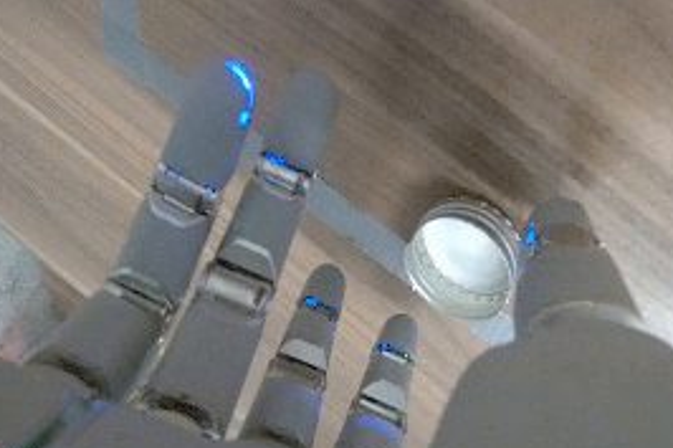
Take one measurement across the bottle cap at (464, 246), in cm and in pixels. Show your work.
True size ≈ 3.9 cm
Endpoints: (449, 313), (475, 200)
Apparent size = √((475 - 449)² + (313 - 200)²) = 116 px
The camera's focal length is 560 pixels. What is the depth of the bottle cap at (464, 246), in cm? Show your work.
Distance = focal length · true size / apparent size = 560 · 3.9 / 116 = 18.8 cm
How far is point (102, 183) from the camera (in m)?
0.31
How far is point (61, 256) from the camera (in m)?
0.41
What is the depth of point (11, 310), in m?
0.64
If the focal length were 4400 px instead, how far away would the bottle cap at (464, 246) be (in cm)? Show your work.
Distance = focal length · true size / apparent size = 4400 · 3.9 / 116 = 147.9 cm
